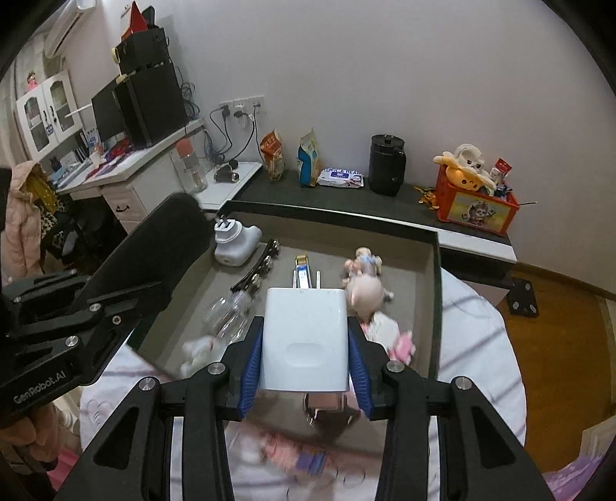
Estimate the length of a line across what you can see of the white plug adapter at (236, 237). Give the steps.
Physical size ≈ 6.0 cm
Opposite edges: (230, 266), (240, 221)
Size in pixels = √((240 - 230)² + (266 - 221)²) = 46 px
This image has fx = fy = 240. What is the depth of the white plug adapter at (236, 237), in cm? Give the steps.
Distance from the camera = focal length × physical size / size in pixels = 240 × 6.0 / 46 = 31.3 cm
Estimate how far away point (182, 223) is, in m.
0.112
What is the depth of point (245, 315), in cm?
25.1
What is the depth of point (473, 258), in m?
0.713
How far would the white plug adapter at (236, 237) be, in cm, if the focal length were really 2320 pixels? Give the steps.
Distance from the camera = focal length × physical size / size in pixels = 2320 × 6.0 / 46 = 302.6 cm
